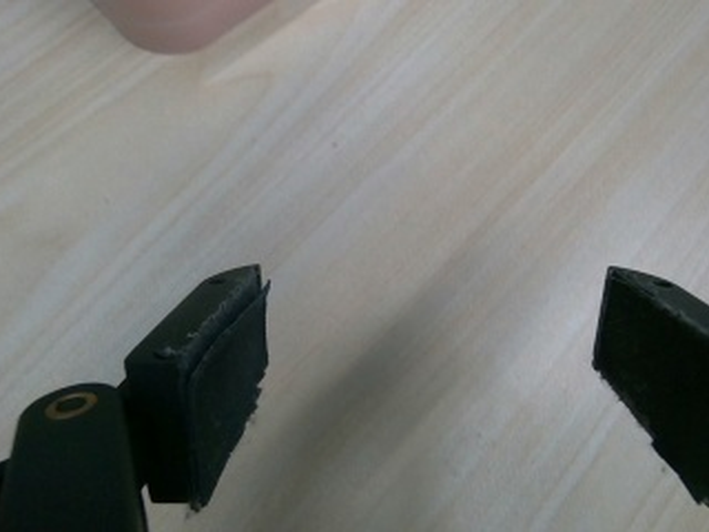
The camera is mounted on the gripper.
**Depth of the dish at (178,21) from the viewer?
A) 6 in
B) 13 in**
A

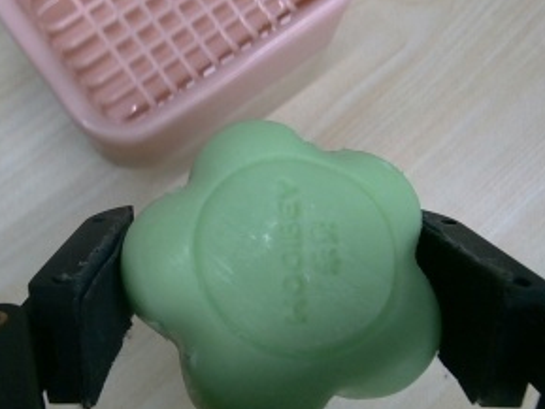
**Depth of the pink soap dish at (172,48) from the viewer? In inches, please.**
6 in

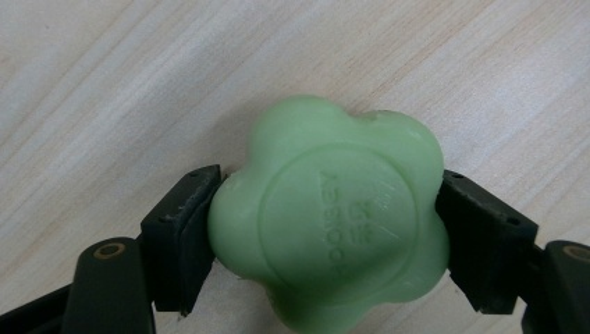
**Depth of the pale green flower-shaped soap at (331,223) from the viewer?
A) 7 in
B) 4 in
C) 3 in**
C

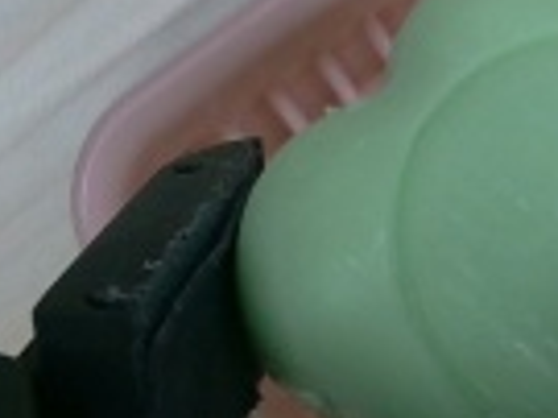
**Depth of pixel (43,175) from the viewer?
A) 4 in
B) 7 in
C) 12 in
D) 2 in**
B

